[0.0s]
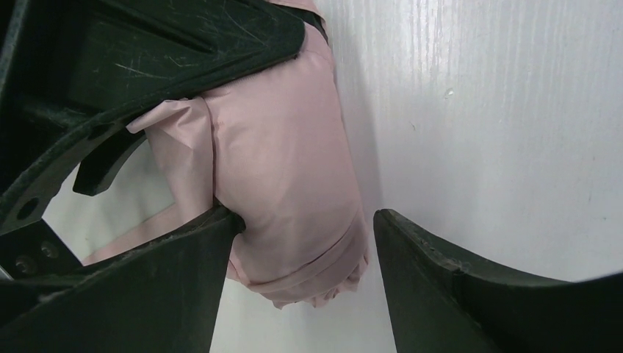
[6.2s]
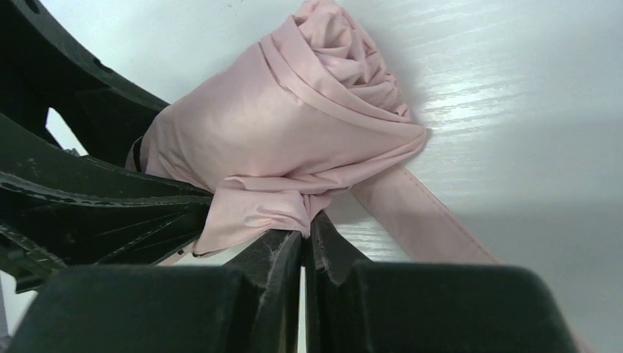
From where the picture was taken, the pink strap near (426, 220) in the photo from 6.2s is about 15.4 cm away.
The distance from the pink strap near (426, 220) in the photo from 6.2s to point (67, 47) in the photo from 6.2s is 17.9 cm.
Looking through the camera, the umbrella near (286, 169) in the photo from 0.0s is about 12.5 cm away.
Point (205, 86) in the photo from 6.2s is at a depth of 13.7 cm.
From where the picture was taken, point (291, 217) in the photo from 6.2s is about 12.3 cm away.
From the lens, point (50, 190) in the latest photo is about 9.6 cm away.
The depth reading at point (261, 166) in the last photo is 13.1 cm.
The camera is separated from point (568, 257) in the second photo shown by 12.6 cm.
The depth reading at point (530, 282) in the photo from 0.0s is 6.2 cm.
